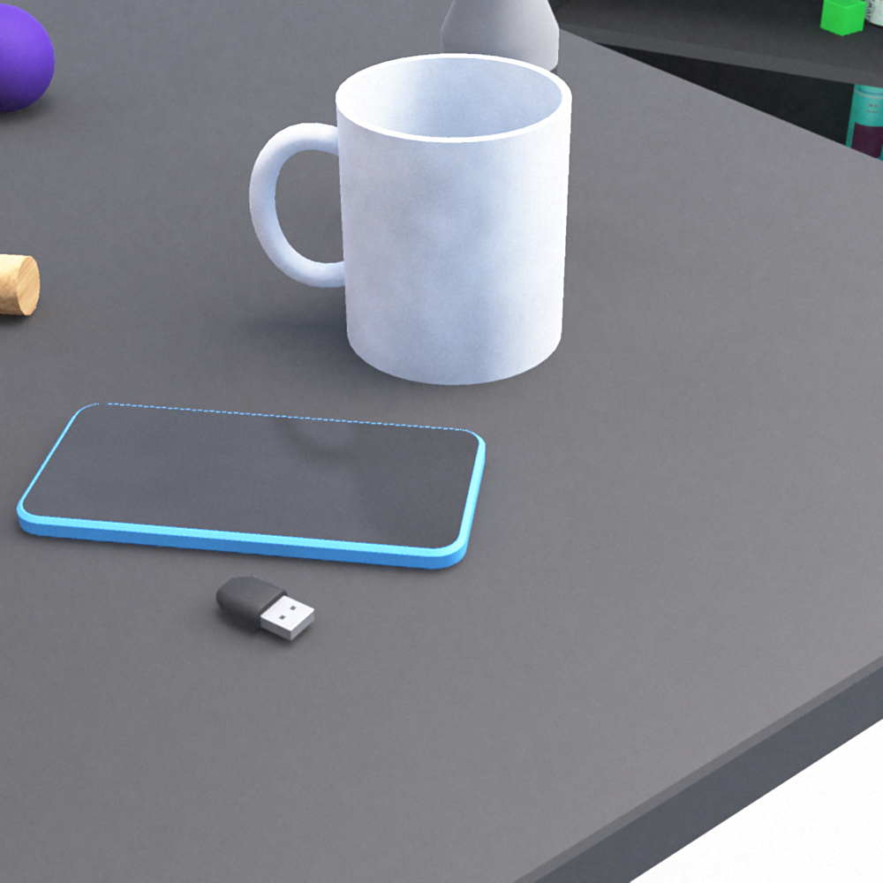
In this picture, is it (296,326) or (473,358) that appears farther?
(296,326)

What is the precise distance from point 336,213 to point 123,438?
214 mm

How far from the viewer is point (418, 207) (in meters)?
0.553

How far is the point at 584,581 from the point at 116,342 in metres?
0.238

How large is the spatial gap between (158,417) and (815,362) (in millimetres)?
259

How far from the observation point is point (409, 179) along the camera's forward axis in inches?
21.57

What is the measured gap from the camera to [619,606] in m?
0.483

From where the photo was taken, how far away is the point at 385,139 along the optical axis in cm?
54.4

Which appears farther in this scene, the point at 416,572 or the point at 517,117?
the point at 517,117

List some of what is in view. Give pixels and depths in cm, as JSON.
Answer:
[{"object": "USB stick", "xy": [263, 607], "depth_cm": 47.0}, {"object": "phone", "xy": [260, 486], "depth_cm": 52.4}]

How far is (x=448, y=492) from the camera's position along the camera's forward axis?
520 millimetres

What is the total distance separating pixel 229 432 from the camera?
0.552 metres

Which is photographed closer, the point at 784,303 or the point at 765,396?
the point at 765,396

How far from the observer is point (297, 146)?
0.583 m

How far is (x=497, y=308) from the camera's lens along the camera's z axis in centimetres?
57.8

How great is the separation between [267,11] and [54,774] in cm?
65.6

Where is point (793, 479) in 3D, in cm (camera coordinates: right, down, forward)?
(12.5, 1.3, 54.0)

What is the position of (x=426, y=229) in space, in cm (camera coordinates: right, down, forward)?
(-0.5, -7.8, 55.7)
